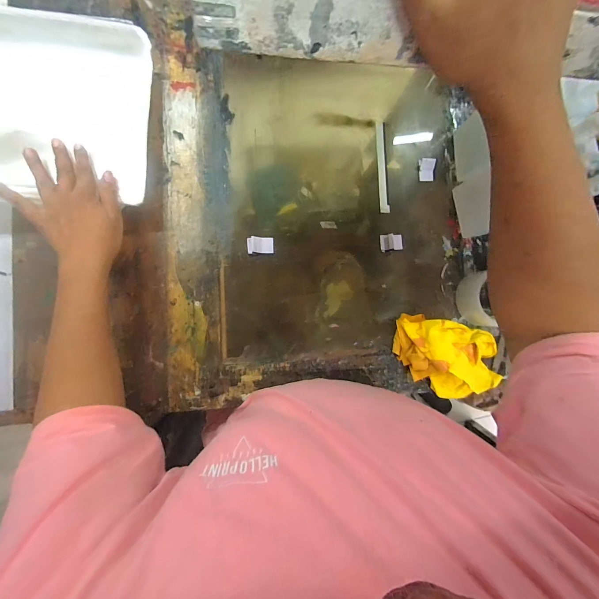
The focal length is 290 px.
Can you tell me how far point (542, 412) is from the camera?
24.8 centimetres

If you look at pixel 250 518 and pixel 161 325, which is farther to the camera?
pixel 161 325

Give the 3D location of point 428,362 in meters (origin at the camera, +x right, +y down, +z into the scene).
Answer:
(0.215, 0.106, 0.485)

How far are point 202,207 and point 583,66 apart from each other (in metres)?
0.463

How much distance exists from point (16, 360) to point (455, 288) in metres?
0.729

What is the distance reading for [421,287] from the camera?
0.575 meters

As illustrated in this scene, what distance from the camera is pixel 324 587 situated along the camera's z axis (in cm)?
17.7

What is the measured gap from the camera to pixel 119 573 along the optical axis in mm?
186

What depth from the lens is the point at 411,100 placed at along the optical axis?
0.526 m

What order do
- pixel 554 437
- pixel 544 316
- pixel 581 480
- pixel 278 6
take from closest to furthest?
1. pixel 278 6
2. pixel 581 480
3. pixel 554 437
4. pixel 544 316

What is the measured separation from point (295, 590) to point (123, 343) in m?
0.405

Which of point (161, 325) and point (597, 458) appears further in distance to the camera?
point (161, 325)

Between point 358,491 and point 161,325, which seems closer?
point 358,491

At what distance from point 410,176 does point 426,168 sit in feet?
0.102

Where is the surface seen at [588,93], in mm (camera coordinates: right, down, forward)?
(340, -243, 343)

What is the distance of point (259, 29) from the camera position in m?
0.195

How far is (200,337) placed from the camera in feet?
1.559

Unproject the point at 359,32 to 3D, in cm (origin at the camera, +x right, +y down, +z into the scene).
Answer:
(4.2, -18.4, 20.1)

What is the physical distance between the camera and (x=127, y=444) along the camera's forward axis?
324 mm

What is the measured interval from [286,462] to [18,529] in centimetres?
20.7

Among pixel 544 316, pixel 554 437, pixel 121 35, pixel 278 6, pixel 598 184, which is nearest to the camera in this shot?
pixel 278 6

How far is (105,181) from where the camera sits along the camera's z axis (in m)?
0.403

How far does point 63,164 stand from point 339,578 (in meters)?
0.542
